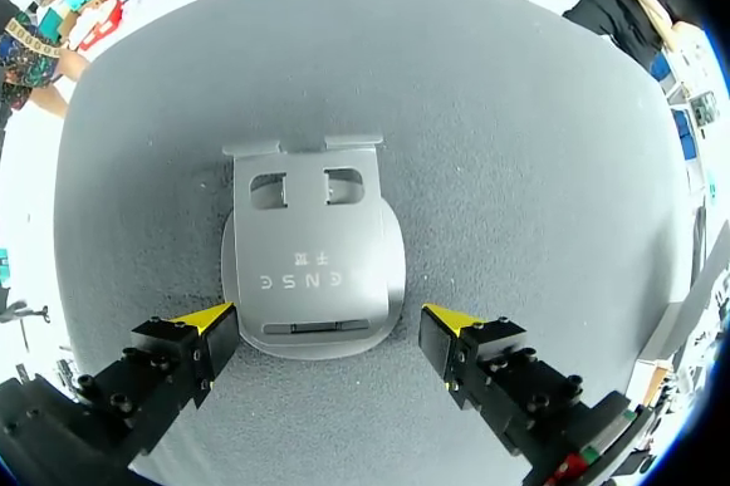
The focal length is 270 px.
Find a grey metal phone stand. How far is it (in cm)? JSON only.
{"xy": [312, 264], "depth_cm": 9.8}
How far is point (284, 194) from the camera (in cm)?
10.1
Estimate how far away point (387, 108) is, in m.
0.126
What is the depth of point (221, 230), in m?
0.117
